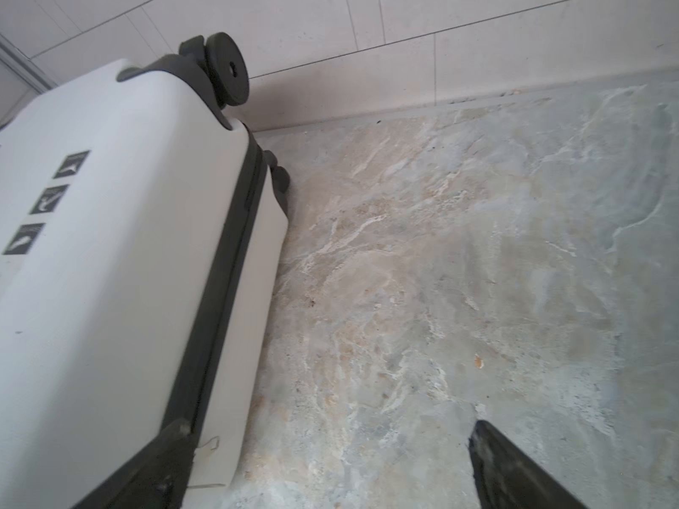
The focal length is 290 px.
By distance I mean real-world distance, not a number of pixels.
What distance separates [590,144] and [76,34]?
29.86 inches

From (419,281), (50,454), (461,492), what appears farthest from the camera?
(419,281)

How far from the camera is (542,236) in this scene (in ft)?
0.954

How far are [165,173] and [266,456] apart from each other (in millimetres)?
256

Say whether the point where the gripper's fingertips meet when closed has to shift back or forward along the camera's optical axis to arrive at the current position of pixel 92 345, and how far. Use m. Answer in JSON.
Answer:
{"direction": "forward", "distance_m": 0.054}

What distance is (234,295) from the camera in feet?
0.823

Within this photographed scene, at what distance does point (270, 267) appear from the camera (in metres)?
0.329

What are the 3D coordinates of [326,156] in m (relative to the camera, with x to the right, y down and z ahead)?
(-0.021, -0.137, 0.444)

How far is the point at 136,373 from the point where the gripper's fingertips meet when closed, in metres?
0.140

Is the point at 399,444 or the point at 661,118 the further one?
the point at 661,118

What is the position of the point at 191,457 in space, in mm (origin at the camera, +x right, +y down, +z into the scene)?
(-49, 63, 88)

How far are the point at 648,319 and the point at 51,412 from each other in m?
0.399

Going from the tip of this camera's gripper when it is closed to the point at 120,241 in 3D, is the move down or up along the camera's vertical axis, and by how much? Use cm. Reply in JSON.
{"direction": "up", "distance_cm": 6.4}

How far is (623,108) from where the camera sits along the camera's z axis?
328 mm

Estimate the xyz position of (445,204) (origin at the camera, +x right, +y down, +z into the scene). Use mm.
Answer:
(121, -52, 342)

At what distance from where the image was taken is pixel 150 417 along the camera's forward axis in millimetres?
169

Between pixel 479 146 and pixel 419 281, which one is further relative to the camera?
pixel 479 146

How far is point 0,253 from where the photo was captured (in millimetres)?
166

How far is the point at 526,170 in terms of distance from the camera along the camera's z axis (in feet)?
1.079

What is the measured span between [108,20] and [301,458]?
2.112 ft

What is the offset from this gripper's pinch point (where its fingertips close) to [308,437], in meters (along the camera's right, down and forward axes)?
(-0.024, 0.110, 0.176)

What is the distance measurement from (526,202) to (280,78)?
1.276 feet

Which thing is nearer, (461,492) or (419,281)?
(461,492)

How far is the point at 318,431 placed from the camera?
0.267 meters

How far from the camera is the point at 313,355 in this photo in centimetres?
30.4

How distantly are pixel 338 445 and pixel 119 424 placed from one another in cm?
18.0

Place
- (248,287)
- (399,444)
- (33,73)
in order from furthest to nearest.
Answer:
(33,73), (248,287), (399,444)
